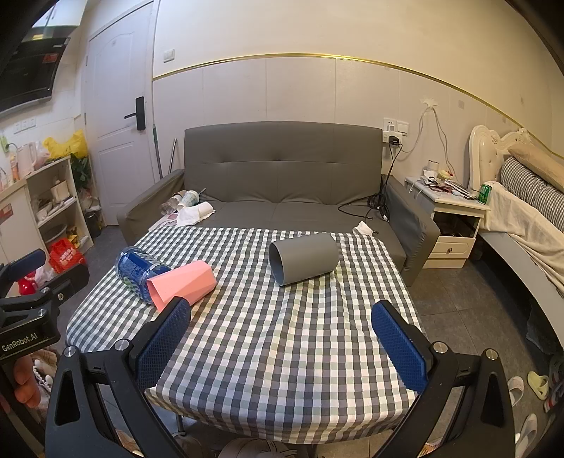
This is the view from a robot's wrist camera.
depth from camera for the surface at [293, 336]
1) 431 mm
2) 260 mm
2)
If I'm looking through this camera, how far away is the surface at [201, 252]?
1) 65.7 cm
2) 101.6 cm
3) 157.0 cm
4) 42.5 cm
4)
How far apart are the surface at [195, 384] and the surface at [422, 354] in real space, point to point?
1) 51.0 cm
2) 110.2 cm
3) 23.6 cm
3)
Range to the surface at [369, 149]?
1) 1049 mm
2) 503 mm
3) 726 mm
1)
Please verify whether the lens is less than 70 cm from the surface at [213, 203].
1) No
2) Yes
1)
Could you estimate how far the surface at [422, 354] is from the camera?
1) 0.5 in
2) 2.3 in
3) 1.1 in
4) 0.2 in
2)
